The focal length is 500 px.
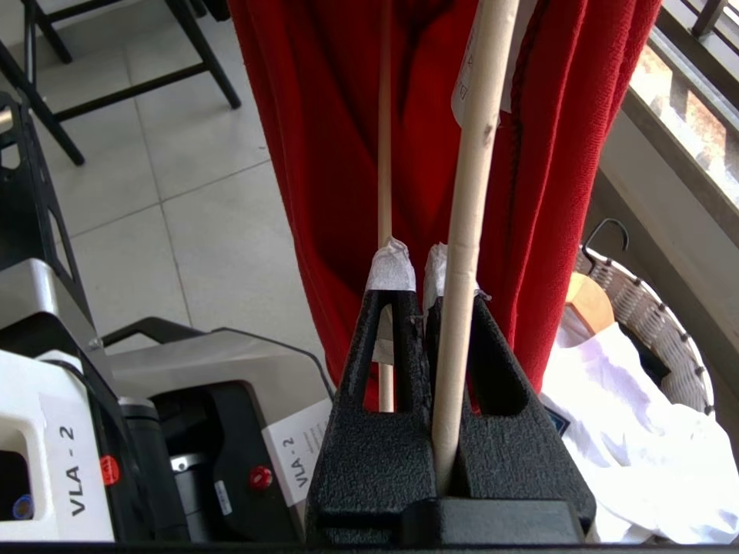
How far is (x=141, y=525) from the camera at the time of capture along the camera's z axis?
369 millimetres

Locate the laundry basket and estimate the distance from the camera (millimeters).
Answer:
(651, 315), 574 millimeters

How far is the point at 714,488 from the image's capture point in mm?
454

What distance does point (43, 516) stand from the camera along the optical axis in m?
0.29

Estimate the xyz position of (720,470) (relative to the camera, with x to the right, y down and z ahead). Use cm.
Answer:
(33.6, 18.5, 46.2)

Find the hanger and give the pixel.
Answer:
(465, 191)

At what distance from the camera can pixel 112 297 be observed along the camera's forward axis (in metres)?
1.05

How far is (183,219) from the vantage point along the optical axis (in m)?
1.12

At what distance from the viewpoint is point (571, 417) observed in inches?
20.04

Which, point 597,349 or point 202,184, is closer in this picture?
point 597,349

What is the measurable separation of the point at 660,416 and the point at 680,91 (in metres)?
0.54

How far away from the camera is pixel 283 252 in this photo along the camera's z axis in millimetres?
1066

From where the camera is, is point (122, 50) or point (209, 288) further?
point (122, 50)

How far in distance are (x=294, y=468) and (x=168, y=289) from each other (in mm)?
582

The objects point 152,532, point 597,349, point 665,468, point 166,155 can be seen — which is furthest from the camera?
point 166,155

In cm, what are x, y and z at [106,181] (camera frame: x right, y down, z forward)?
(-63.4, -23.0, 119.3)

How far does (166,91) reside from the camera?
1305mm

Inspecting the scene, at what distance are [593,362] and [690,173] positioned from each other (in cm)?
37.7

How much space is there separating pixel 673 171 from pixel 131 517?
2.713 feet
